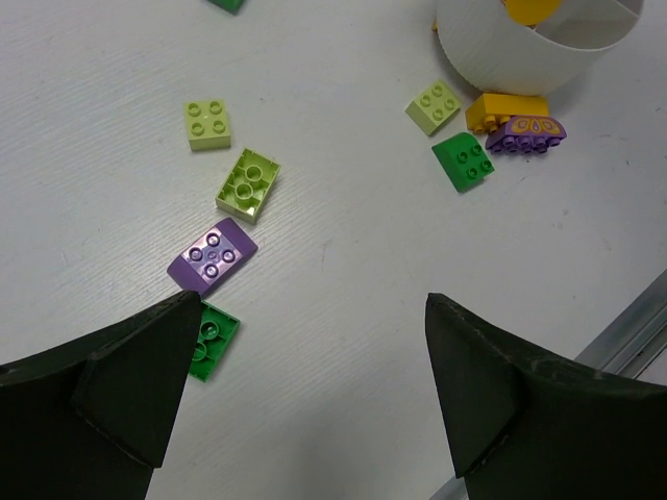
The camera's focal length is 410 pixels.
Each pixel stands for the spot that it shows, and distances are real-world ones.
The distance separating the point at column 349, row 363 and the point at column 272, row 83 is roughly 24.3cm.
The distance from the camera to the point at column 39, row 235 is 29.1cm.
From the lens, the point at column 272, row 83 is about 35.1cm away.
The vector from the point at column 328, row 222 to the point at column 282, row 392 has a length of 13.8cm.
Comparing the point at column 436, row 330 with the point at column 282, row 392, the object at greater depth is the point at column 282, row 392.
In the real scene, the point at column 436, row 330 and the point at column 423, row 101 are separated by 27.4cm, point to point.
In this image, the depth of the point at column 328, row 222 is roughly 33.9cm.
